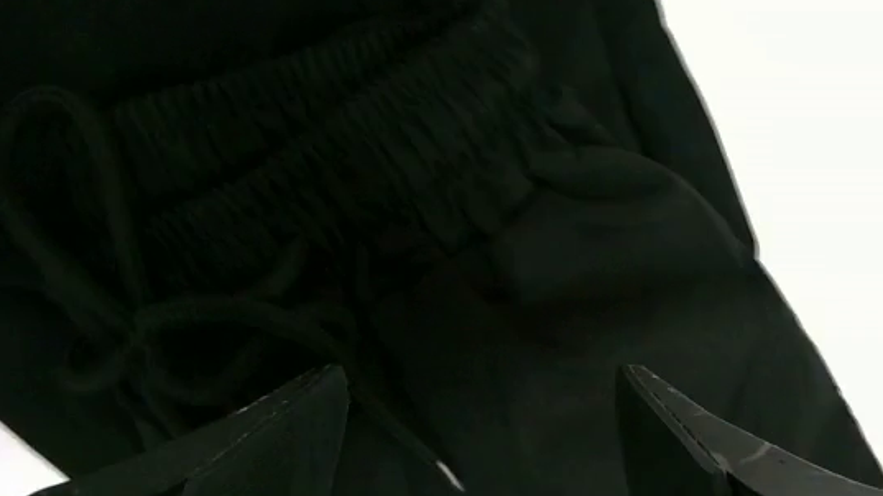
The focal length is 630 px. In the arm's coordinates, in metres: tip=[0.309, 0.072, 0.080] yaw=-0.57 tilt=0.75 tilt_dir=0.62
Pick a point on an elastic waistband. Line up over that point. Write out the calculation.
Elastic waistband: at (346, 153)
Going straight down, the gripper lands at: (433, 325)
Gap right in the picture ≈ -0.023 m
Gap up in the picture ≈ 0.051 m
Picture right, in the arm's axes = (cos(yaw), sin(yaw)) = (cos(-0.57), sin(-0.57)) = (0.842, -0.540)
Picture up, in the arm's axes = (-sin(yaw), cos(yaw)) = (0.540, 0.842)
Move = gap right · picture right + gap up · picture up = -0.023 · (0.842, -0.540) + 0.051 · (0.540, 0.842) = (0.008, 0.055) m
Target = tip + move = (0.309, 0.072) + (0.008, 0.055) = (0.317, 0.127) m
Length of the move = √(0.008² + 0.055²) = 0.056 m
Lined up before moving (within 0.02 m)? 0.056 ≥ 0.02, so no
